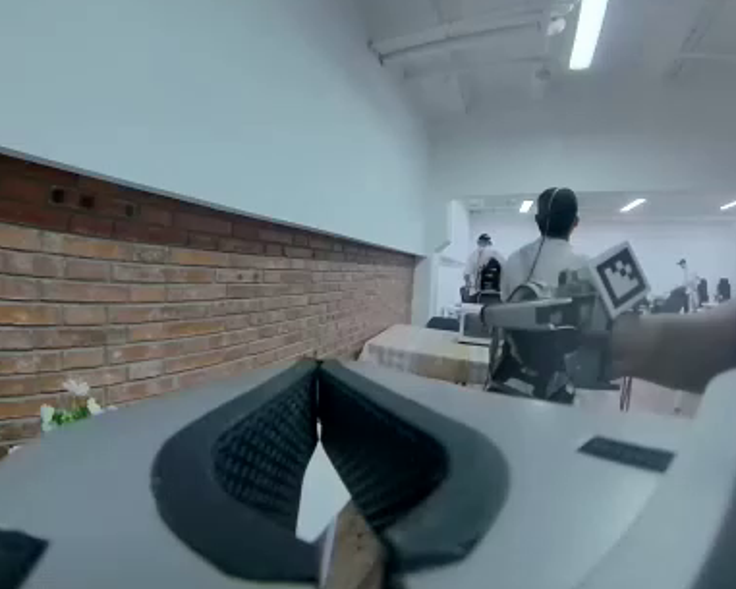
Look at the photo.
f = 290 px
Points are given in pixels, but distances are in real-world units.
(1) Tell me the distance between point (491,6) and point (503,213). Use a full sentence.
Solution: Taking depth into account, point (491,6) and point (503,213) are 15.8 feet apart.
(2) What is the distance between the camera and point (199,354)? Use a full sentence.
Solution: As far as I can tell, point (199,354) is 3.0 feet from the camera.
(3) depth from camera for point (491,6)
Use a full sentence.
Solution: The distance between the camera and point (491,6) comes out to 5.1 feet.
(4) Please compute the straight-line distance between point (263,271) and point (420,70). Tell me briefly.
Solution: The distance from point (263,271) to point (420,70) is 8.1 feet.
